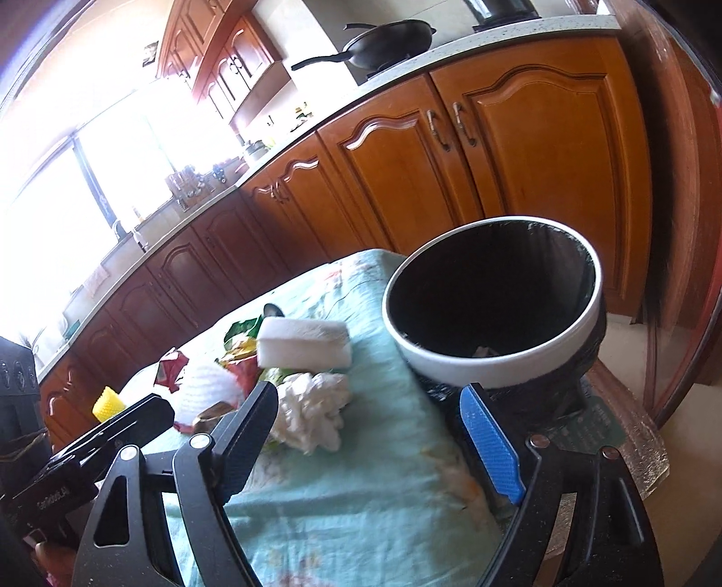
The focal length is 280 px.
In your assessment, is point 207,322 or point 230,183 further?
point 230,183

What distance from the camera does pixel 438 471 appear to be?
0.465 feet

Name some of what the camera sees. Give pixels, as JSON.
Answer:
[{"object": "bin", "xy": [496, 357]}]

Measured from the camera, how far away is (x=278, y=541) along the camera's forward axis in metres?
0.133

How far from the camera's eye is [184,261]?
1.280m

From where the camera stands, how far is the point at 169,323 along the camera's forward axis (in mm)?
1265

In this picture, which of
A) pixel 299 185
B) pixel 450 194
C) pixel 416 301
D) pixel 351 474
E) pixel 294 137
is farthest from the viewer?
pixel 299 185

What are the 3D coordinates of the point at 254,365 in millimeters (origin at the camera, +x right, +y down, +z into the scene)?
(-106, 53, 244)

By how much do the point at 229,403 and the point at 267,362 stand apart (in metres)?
0.067

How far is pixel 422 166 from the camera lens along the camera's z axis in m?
0.651

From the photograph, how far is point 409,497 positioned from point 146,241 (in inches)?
80.28

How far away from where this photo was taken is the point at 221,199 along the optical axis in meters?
1.347

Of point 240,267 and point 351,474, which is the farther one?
point 240,267

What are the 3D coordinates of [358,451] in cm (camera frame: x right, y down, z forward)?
(-0.6, 9.5, 17.1)

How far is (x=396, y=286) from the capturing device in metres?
0.272

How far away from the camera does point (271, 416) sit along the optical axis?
0.105m

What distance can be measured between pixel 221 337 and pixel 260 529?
374mm

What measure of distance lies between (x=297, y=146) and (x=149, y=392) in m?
0.905
